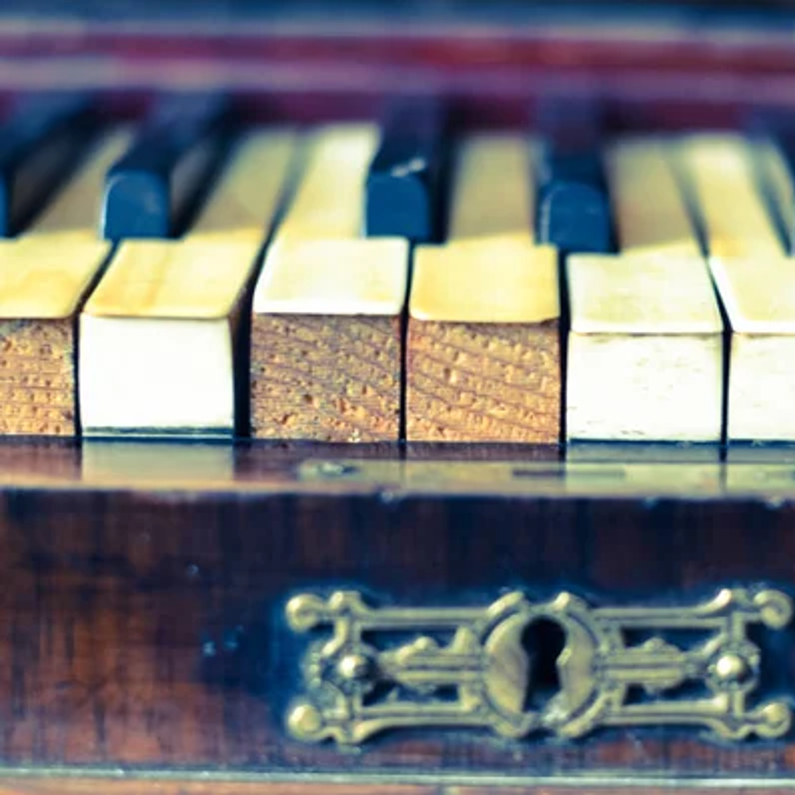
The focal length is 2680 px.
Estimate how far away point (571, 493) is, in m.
0.41
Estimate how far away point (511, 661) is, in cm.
41.6
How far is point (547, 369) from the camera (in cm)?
41.4
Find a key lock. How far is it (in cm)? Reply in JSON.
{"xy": [531, 665], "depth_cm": 41.8}
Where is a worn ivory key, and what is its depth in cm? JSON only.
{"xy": [331, 309], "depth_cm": 41.2}
